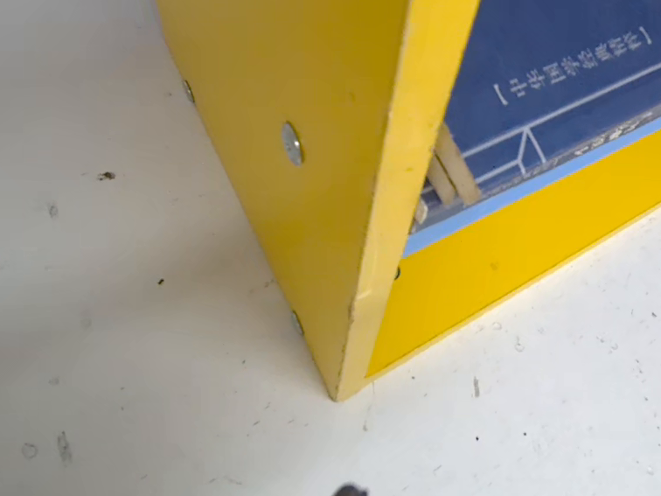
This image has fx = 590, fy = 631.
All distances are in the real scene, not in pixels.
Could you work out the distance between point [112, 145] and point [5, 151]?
4.0 centimeters

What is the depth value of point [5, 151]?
32.1 centimeters

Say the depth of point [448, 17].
8.1 centimeters

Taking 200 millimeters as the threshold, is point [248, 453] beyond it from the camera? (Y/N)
Y

